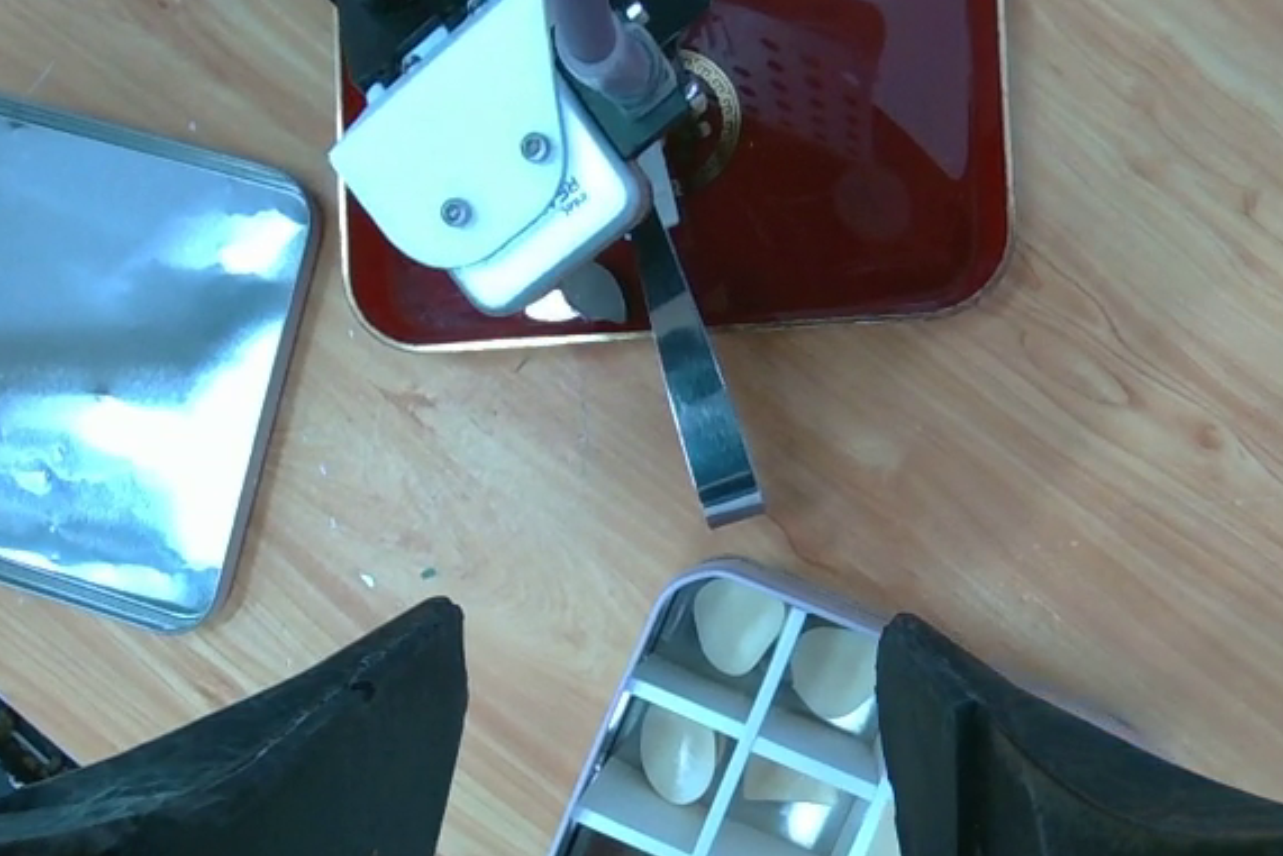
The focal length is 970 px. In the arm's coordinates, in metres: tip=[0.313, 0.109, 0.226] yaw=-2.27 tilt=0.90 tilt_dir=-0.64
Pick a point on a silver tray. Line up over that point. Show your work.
Silver tray: pixel (77, 284)
Spot straight below the gripper: (733, 574)
Gap right in the image ≈ -0.267 m
Gap up in the image ≈ 0.115 m
Image right, in the arm's axes = (cos(yaw), sin(yaw)) = (cos(-2.27), sin(-2.27)) = (-0.644, -0.765)
Image up, in the arm's axes = (-sin(yaw), cos(yaw)) = (0.765, -0.644)
Move = gap right × image right + gap up × image up = -0.267 × (-0.644, -0.765) + 0.115 × (0.765, -0.644) = (0.260, 0.130) m
Target = tip + move = (0.313, 0.109) + (0.260, 0.130) = (0.573, 0.239) m
Length of the move = √(0.260² + 0.130²) = 0.291 m
Lined up to begin with (within 0.02 m)? 0.291 ≥ 0.02, so no
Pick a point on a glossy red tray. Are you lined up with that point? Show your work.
Glossy red tray: pixel (845, 223)
Spot straight below the gripper: (733, 574)
Gap right in the image ≈ 0.040 m
Gap up in the image ≈ 0.125 m
Image right, in the arm's axes = (cos(yaw), sin(yaw)) = (cos(-2.27), sin(-2.27)) = (-0.644, -0.765)
Image up, in the arm's axes = (-sin(yaw), cos(yaw)) = (0.765, -0.644)
Move = gap right × image right + gap up × image up = 0.040 × (-0.644, -0.765) + 0.125 × (0.765, -0.644) = (0.070, -0.111) m
Target = tip + move = (0.313, 0.109) + (0.070, -0.111) = (0.383, -0.002) m
Length of the move = √(0.070² + (-0.111)²) = 0.131 m
Lined up (within 0.02 m)? 0.131 ≥ 0.02, so no
